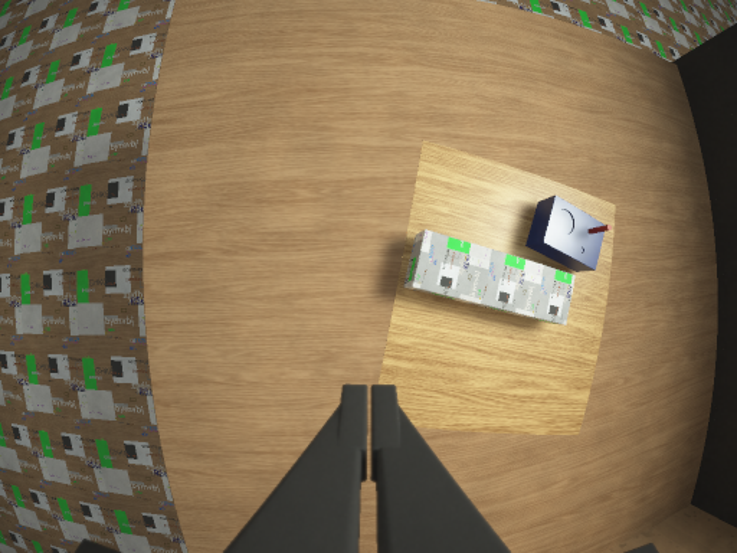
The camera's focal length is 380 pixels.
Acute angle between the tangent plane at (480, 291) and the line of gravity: 90 degrees
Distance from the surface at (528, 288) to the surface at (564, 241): 0.081 m
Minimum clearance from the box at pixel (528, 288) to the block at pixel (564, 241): 0.019 m
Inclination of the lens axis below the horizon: 83 degrees
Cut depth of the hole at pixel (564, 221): 0.004 m
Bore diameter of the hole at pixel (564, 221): 0.033 m
